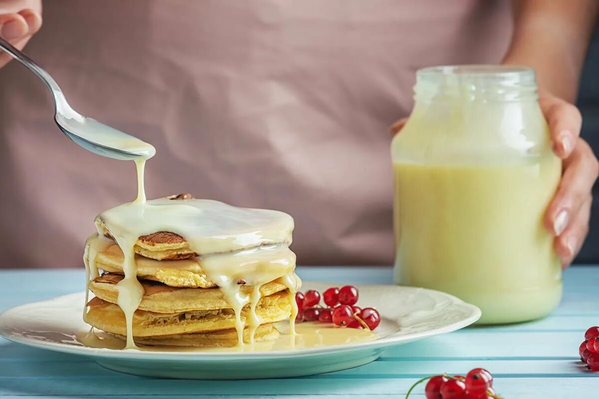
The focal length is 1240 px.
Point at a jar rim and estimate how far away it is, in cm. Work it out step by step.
Pixel: (479, 74)
Opposite edges: (416, 72), (535, 75)
Size in pixels = √((535 - 416)² + (75 - 72)²) = 119 px
True size ≈ 6.8 cm
Depth = focal length × true size / size in pixels = 1240 × 6.8 / 119 = 70.9 cm
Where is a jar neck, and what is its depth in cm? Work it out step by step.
Pixel: (475, 84)
Opposite edges: (414, 87), (536, 83)
Size in pixels = √((536 - 414)² + (87 - 83)²) = 122 px
True size ≈ 6.9 cm
Depth = focal length × true size / size in pixels = 1240 × 6.9 / 122 = 70.1 cm
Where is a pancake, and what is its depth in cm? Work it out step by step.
Pixel: (182, 319)
Opposite edges: (86, 321), (290, 312)
Size in pixels = √((290 - 86)² + (321 - 312)²) = 204 px
True size ≈ 10.1 cm
Depth = focal length × true size / size in pixels = 1240 × 10.1 / 204 = 61.4 cm
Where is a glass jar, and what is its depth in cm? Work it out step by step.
Pixel: (477, 192)
Opposite edges: (463, 67), (493, 321)
Size in pixels = √((493 - 463)² + (321 - 67)²) = 256 px
True size ≈ 14.6 cm
Depth = focal length × true size / size in pixels = 1240 × 14.6 / 256 = 70.7 cm
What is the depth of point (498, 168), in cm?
69.4
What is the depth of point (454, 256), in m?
0.710
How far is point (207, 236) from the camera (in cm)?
60.0
